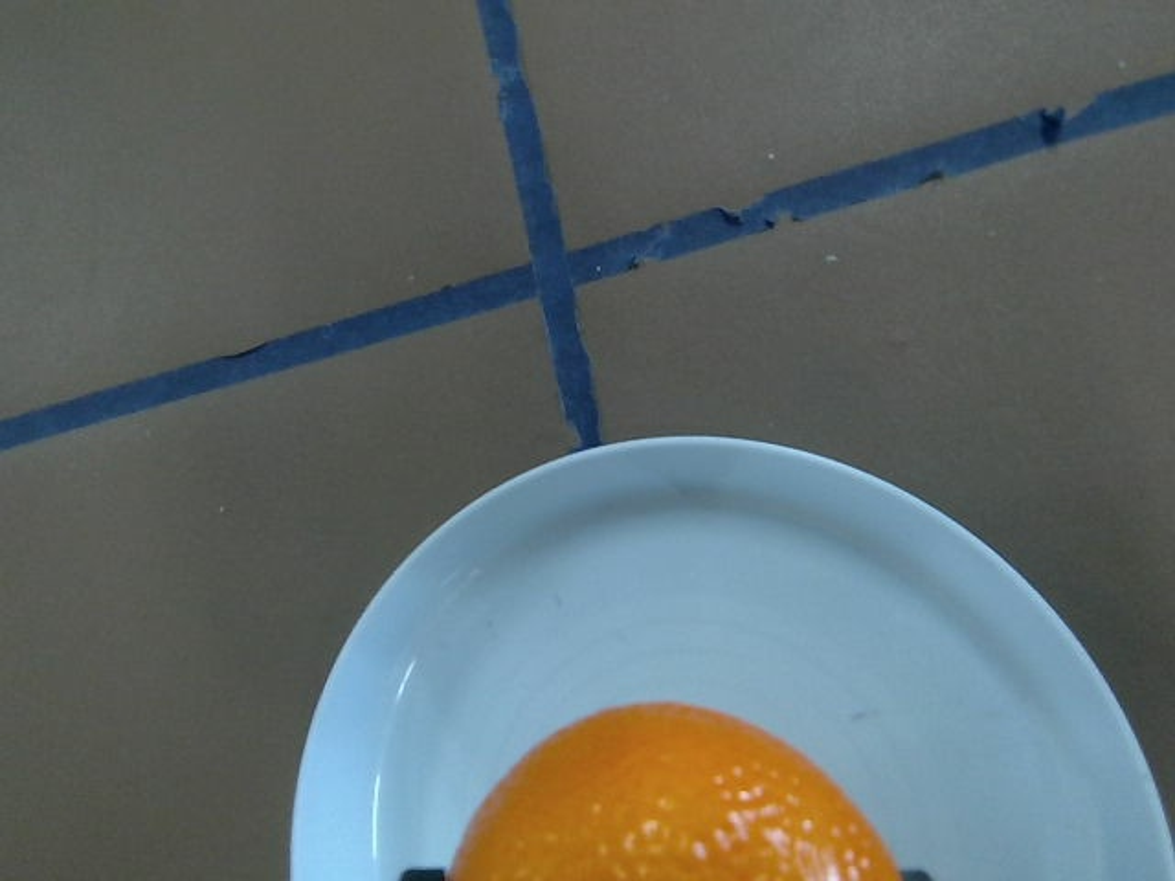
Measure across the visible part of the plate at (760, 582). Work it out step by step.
Actual size ~ 16.6 cm
Edges: (338, 658), (1087, 658)
Apparent size = 1087 - 338 = 749 px
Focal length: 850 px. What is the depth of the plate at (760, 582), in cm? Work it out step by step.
Depth = focal length * actual size / apparent size = 850 * 16.6 / 749 = 18.8 cm
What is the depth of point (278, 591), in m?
0.24
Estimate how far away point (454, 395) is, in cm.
23.3
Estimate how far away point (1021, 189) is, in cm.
20.4
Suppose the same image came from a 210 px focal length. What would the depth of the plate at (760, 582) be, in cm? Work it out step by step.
Depth = focal length * actual size / apparent size = 210 * 16.6 / 749 = 4.7 cm
